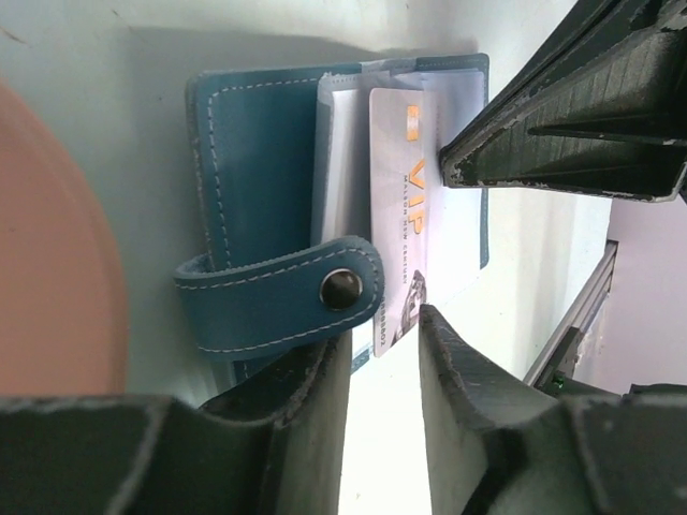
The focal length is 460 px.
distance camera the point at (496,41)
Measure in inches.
8.5 in
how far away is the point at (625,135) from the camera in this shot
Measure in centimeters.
14.3 cm
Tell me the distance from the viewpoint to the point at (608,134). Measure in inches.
5.7 in
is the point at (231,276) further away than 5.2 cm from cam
Yes
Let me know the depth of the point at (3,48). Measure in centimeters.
8.2 cm
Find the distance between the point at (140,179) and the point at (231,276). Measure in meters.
0.030 m
